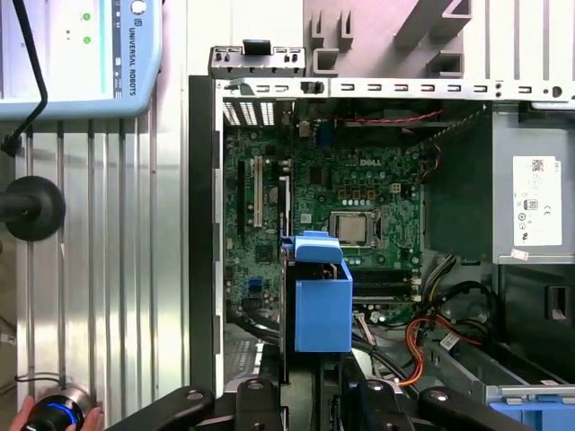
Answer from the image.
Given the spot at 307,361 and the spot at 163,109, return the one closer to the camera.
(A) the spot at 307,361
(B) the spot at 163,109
A
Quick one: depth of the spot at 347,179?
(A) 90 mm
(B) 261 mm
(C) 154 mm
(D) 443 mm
D
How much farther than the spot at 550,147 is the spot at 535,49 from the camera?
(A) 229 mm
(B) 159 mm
B
